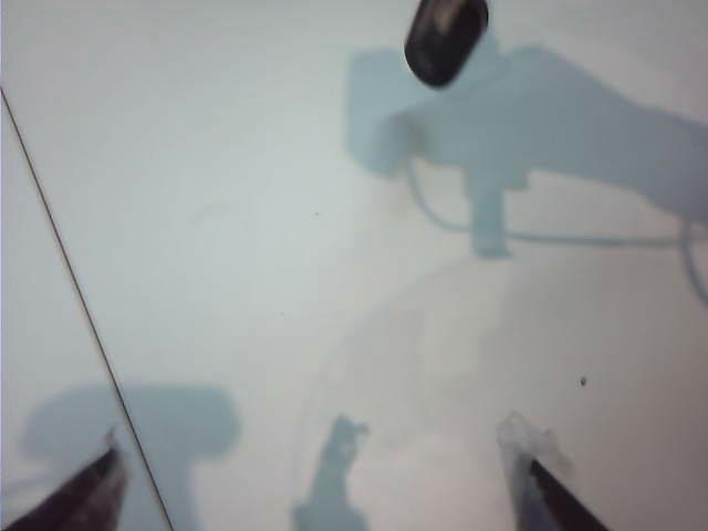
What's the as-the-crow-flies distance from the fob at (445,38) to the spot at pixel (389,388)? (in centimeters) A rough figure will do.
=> roughly 16 centimeters
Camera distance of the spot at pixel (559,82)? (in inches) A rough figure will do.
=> It's 13 inches away.
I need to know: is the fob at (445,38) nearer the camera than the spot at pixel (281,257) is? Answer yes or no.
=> yes
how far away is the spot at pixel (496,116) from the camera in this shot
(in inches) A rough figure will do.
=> Around 12 inches.
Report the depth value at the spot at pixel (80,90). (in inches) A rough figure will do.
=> 11 inches or so.
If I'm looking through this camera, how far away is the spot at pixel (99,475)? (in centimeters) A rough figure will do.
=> I'd estimate 9 centimeters.
